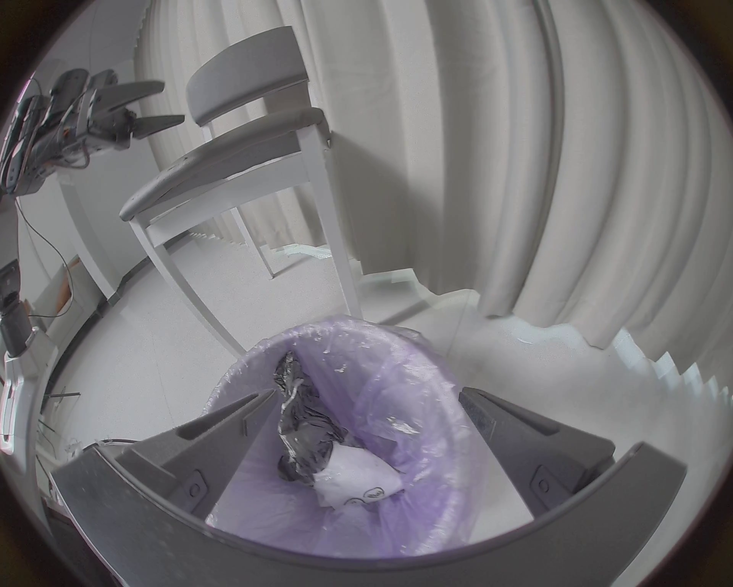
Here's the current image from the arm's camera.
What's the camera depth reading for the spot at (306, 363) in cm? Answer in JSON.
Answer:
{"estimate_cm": 19.1}
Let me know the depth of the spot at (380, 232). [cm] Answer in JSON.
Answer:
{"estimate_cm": 51.6}
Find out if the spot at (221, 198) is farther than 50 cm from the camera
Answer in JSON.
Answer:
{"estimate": false}
